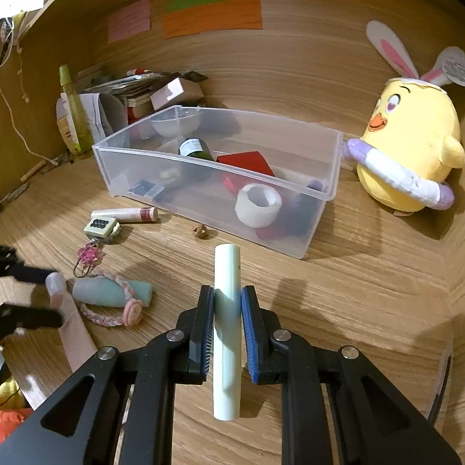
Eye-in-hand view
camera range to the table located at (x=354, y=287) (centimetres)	16
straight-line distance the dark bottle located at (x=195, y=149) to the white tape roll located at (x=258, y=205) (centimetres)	13
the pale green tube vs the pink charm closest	pale green tube
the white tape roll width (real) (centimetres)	3
